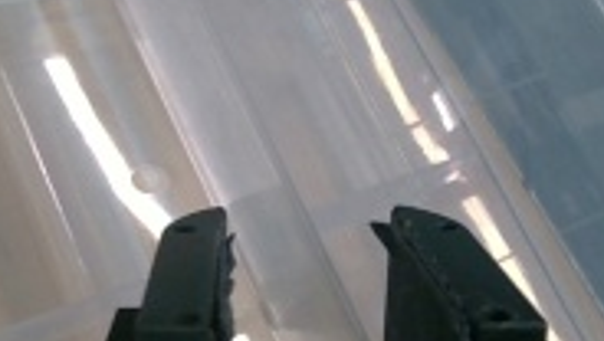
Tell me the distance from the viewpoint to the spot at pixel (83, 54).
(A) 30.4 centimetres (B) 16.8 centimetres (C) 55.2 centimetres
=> A
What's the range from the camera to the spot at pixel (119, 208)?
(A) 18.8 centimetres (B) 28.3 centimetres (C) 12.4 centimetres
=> B
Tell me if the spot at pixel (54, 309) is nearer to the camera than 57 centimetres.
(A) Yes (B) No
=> A
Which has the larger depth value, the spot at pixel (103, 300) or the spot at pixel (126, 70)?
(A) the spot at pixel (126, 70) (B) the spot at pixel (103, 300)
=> A
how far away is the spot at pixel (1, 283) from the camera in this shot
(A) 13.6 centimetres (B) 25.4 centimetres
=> B
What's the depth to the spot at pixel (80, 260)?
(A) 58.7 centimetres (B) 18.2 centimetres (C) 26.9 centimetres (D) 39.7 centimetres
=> C
